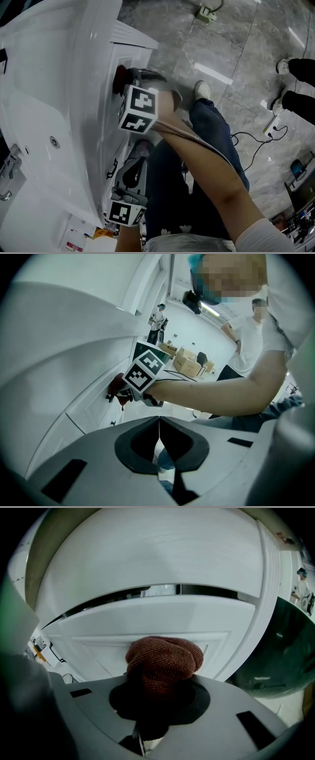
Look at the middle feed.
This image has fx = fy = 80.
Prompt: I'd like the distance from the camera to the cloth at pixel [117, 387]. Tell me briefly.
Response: That's 23.6 cm.

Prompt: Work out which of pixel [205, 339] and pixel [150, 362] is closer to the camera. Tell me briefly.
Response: Pixel [150, 362], by the look of it.

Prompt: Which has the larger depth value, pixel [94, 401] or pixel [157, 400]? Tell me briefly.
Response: Farther: pixel [157, 400]

